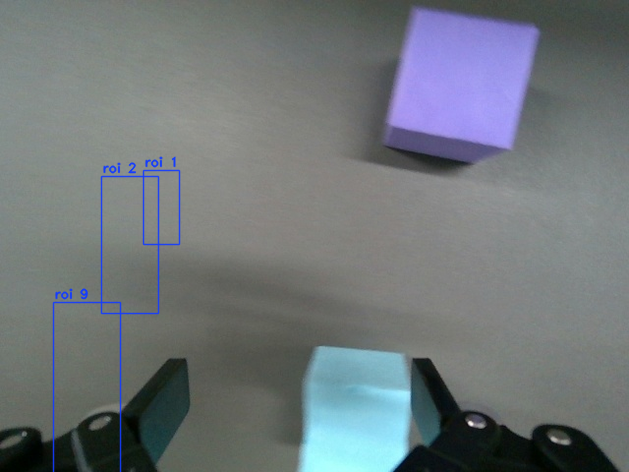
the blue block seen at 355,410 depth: 7.8 in
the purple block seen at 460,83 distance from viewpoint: 7.7 in
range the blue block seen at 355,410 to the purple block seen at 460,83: 7.0 in
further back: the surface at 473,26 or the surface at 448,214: the surface at 448,214
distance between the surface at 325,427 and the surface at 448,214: 6.0 in
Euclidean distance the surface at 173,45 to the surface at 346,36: 4.7 in
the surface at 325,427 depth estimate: 7.8 in
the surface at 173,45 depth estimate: 10.4 in
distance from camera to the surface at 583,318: 9.8 in
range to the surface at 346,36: 9.9 in
